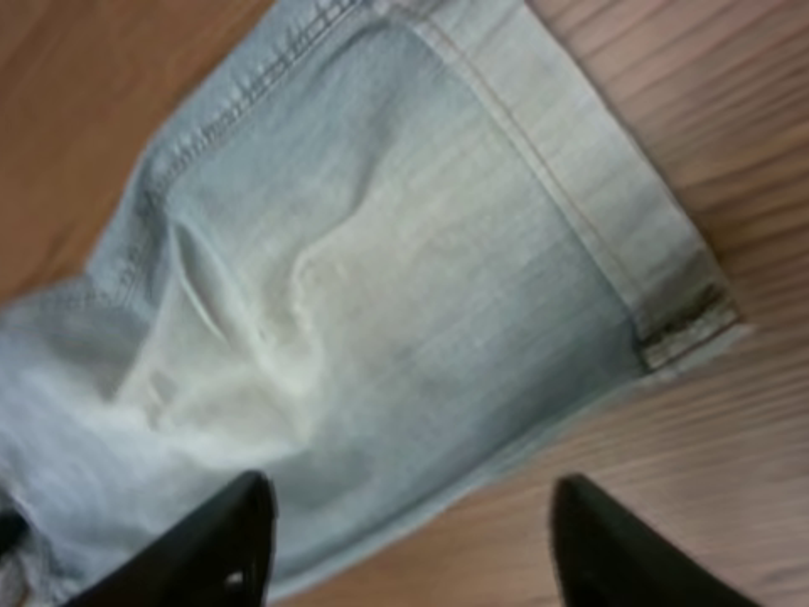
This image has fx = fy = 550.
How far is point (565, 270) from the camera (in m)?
0.223
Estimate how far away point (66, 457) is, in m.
0.378
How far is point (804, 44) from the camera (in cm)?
17.6
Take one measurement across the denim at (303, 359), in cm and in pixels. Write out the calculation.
Physical size ≈ 24.3 cm
Edges: (147, 147), (423, 522)
Size in the image = √((423 - 147)² + (522 - 147)²) = 466 px
